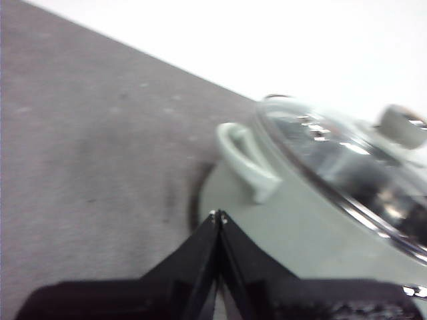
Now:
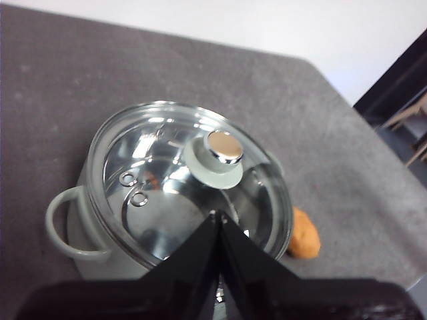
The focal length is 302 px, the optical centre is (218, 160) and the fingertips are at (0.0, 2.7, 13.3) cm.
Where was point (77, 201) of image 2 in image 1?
[240, 138]
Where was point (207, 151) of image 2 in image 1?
[396, 113]
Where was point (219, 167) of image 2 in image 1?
[410, 132]
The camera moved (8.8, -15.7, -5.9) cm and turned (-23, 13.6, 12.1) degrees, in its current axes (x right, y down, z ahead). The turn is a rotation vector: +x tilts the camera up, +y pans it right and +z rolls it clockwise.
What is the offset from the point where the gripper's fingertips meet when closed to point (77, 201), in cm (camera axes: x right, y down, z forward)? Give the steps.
Match in image 1: (240, 138)
Lens distortion: small
With the camera's turn undone = (240, 138) rotated by (23, -13.6, -12.1) degrees = (145, 7)
Parallax in y = 7 − 201 = -194 px
Pixels from centre = 7 − 160 = -153 px
Depth = (focal length × move down − pixels from centre × move ahead) / parallax = (302 × (-15.7) − (-153) × (-5.9)) / (-194) = (-4741.4 − 902.7) / (-194) = -5644.1 / (-194) = 29.1 cm
Right of the camera = (x − centre x) × depth / focal length = (77 − 218) × 29.1 / 302 = -13.6 cm
Down from the camera = (y − centre y) × depth / focal length = (201 − 160) × 29.1 / 302 = 4.0 cm
Offset = (right, down, depth) − fingertips = (-13.6, 4.0, 29.1) − (0.0, 2.7, 13.3) = (-13.6, 1.3, 15.8) cm
Would closing now pinch that exact spot? no
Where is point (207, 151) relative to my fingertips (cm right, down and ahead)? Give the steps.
Match in image 1: (396, 113)
Lens distortion: small
With the camera's turn undone = (396, 113) rotated by (23, -13.6, -12.1) degrees = (304, -48)
Parallax in y = -48 − 151 = -199 px
Pixels from centre = -48 − 160 = -208 px
Depth = (focal length × move down − pixels from centre × move ahead) / parallax = (302 × (-15.7) − (-208) × (-5.9)) / (-199) = (-4741.4 − 1227.2) / (-199) = -5968.6 / (-199) = 30.0 cm
Right of the camera = (x − centre x) × depth / focal length = (207 − 218) × 30.0 / 302 = -1.1 cm
Down from the camera = (y − centre y) × depth / focal length = (151 − 160) × 30.0 / 302 = -0.9 cm
Offset = (right, down, depth) − fingertips = (-1.1, -0.9, 30.0) − (0.0, 2.7, 13.3) = (-1.1, -3.6, 16.7) cm
Would closing now pinch that exact spot? no
